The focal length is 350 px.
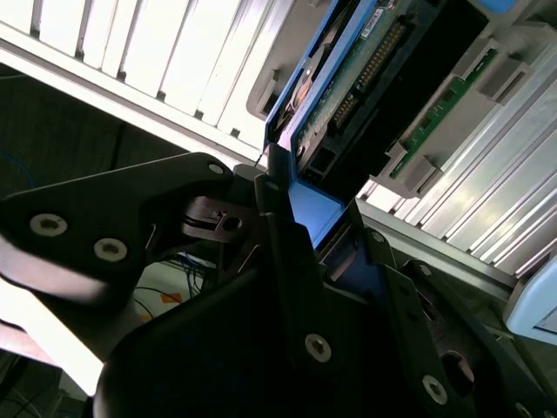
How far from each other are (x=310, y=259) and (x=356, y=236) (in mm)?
41

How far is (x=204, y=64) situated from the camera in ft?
1.044

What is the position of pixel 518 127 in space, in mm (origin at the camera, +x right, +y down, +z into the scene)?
(239, -79, 338)

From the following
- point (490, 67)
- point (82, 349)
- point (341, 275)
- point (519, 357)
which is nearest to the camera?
point (82, 349)

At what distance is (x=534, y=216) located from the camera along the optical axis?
39.0 cm

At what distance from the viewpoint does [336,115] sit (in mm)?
121

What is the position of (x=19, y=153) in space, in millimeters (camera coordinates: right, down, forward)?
(-971, -203, 1283)

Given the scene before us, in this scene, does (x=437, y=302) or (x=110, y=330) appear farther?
(x=437, y=302)

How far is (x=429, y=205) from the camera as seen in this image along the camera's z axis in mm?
387

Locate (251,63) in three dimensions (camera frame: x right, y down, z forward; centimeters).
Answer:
(-2.4, -13.3, 31.6)

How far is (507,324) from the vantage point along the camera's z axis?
1.409 ft

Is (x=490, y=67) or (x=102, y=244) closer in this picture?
(x=102, y=244)

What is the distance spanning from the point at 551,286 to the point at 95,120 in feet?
4.294

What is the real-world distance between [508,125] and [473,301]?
1.512 m

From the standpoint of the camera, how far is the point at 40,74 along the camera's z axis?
324 mm

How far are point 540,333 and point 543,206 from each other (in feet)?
0.569

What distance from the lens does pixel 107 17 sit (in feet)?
0.983

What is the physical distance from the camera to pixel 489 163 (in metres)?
0.359

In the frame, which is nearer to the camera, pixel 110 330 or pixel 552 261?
pixel 110 330

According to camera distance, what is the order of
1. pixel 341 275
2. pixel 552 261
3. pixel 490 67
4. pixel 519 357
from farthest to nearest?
pixel 519 357, pixel 552 261, pixel 490 67, pixel 341 275

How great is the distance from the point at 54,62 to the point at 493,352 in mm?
393

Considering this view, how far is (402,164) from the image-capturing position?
1.082 feet

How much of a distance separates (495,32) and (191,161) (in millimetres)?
310
